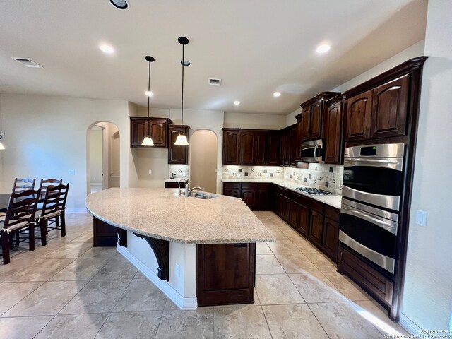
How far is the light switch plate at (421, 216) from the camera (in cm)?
157.8
